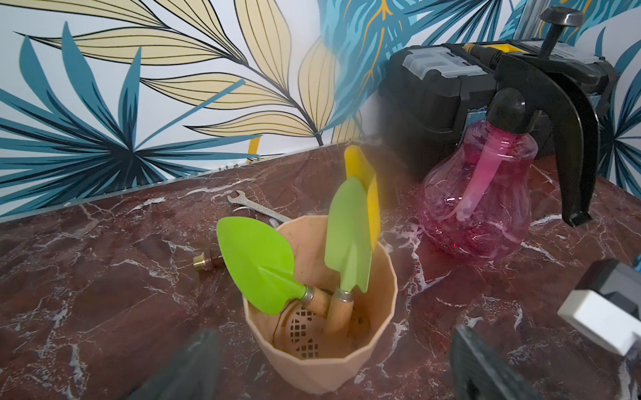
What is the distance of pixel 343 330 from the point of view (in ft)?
0.963

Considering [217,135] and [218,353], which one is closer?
[218,353]

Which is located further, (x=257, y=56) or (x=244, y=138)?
(x=244, y=138)

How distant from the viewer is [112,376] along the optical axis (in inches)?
12.82

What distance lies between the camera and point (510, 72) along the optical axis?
28.6cm

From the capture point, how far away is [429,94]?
441mm

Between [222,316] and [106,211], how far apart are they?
281 mm

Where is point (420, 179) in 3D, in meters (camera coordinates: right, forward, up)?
(0.192, 0.537, 0.039)

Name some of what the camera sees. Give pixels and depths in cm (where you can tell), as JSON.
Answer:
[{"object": "yellow scoop", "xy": [362, 170], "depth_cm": 24.7}, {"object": "silver wrench", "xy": [254, 205]}, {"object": "peach pot", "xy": [389, 290], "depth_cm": 27.0}, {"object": "brass fitting", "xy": [207, 261], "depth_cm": 39.4}]

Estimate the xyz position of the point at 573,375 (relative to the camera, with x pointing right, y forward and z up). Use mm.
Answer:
(284, 323, -182)

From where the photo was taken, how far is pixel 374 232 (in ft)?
0.807

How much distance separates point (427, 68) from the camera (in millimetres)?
450

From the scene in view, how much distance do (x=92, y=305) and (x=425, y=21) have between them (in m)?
0.713

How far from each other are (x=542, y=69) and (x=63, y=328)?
22.90 inches

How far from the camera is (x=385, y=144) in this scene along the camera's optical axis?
62.5 cm

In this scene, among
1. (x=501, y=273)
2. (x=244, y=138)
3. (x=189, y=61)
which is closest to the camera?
(x=501, y=273)

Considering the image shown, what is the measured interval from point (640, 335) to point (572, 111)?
0.174 meters

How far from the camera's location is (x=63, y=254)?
42.8cm
